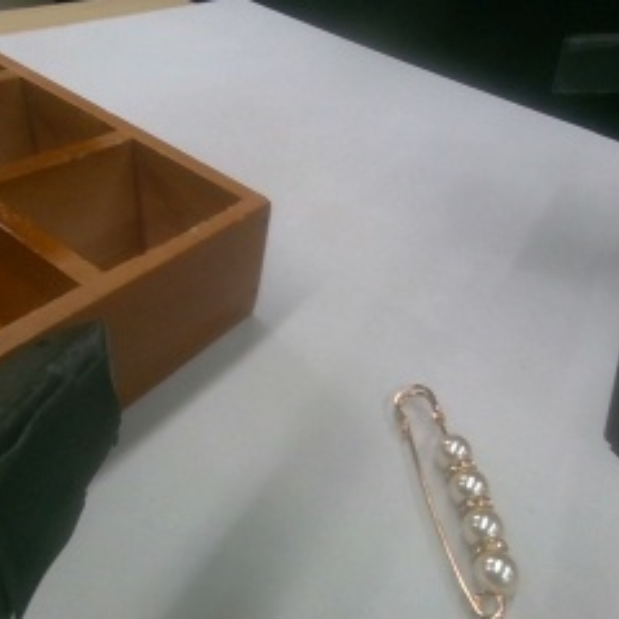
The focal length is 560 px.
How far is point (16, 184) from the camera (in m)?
0.173
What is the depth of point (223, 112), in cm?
34.6
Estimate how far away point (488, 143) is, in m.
0.378
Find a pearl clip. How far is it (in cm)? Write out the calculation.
Pixel: (470, 491)
Opposite edges: (428, 511), (489, 489)
Size in pixels = √((489 - 428)² + (511 - 489)²) = 65 px
Real size ≈ 2.0 cm
Depth = focal length · real size / size in pixels = 560 · 2.0 / 65 = 17.2 cm
